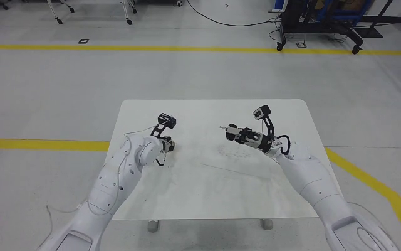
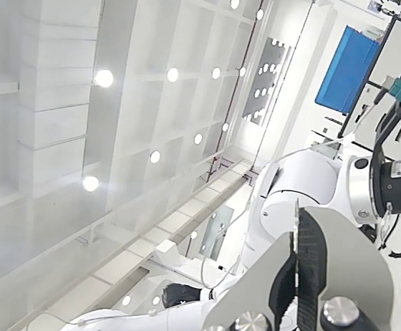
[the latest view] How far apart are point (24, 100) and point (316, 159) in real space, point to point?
384 centimeters

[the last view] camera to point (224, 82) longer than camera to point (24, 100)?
Yes

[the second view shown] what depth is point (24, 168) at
396 centimeters

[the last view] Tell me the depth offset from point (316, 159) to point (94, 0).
350 centimeters

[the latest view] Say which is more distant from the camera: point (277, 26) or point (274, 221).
Point (277, 26)

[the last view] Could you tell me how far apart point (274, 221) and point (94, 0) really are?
403 centimeters

